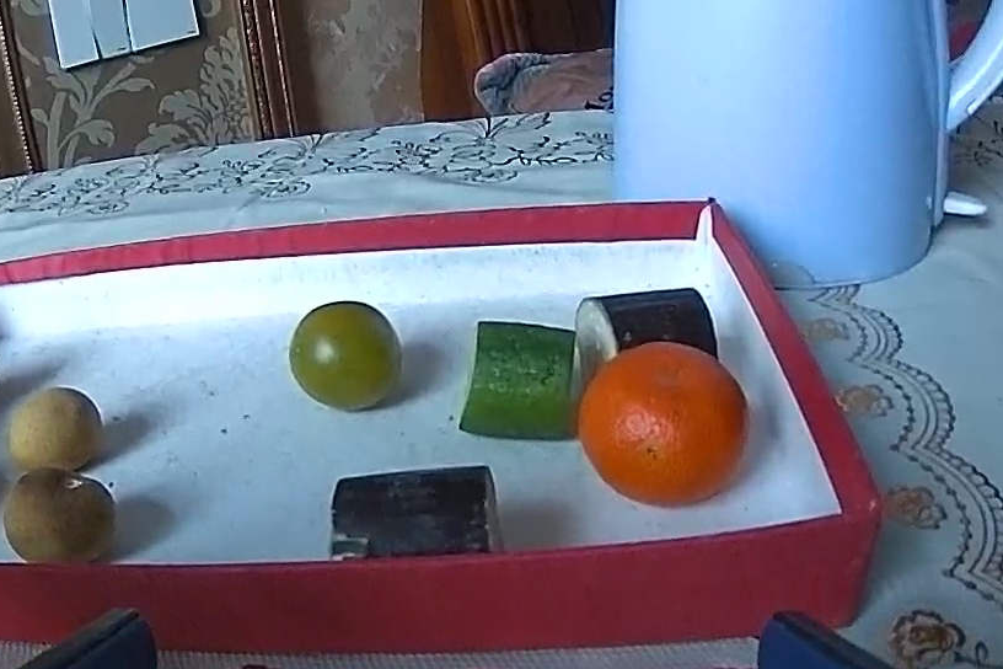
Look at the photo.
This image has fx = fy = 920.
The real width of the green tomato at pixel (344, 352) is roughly 34 mm.
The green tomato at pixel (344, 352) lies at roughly 273 mm from the camera.
